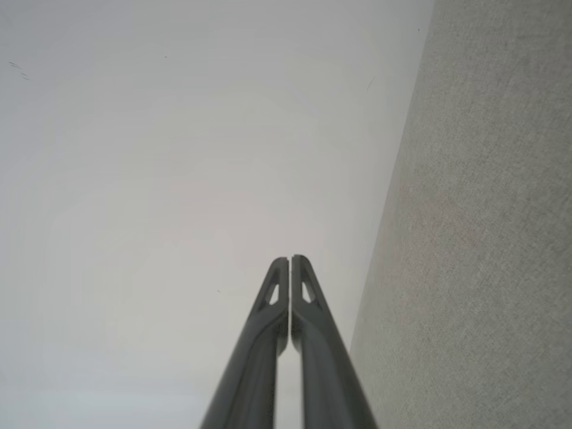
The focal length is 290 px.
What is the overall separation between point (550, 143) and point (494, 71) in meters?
0.066

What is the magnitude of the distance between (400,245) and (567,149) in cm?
19.1

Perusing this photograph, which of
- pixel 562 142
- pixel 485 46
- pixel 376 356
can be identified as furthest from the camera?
pixel 376 356

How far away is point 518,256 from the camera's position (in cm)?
16.0

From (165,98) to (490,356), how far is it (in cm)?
48.6

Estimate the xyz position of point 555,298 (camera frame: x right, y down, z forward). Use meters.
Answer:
(0.133, 0.041, 0.138)

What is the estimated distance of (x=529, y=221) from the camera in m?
0.154

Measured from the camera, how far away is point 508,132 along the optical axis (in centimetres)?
17.1

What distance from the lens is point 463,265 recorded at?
205 millimetres

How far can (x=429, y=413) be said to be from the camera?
9.38 inches

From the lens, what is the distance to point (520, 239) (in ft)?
0.523

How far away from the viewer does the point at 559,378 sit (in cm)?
13.3

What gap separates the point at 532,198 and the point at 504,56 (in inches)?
3.47

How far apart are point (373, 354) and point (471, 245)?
0.259 meters

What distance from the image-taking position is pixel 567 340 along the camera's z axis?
130 millimetres

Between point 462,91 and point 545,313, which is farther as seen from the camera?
point 462,91

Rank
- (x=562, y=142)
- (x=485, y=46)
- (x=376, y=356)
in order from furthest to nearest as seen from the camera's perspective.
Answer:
(x=376, y=356), (x=485, y=46), (x=562, y=142)

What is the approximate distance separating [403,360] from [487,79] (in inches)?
10.30

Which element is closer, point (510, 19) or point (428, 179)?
point (510, 19)

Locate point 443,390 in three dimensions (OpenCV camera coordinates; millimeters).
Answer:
(125, 140, 220)

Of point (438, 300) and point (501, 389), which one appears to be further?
point (438, 300)

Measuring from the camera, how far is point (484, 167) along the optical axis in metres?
0.190

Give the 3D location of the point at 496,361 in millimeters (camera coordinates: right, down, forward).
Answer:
(130, 90, 171)
